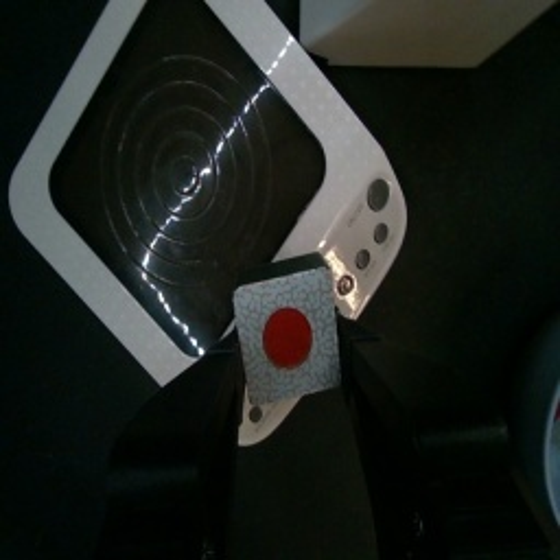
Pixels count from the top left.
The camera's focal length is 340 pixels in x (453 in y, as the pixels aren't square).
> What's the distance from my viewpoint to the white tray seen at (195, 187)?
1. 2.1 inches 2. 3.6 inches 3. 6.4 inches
3
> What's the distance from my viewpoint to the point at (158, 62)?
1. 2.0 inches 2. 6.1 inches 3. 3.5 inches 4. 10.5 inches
2
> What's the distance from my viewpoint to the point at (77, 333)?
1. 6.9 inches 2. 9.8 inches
1
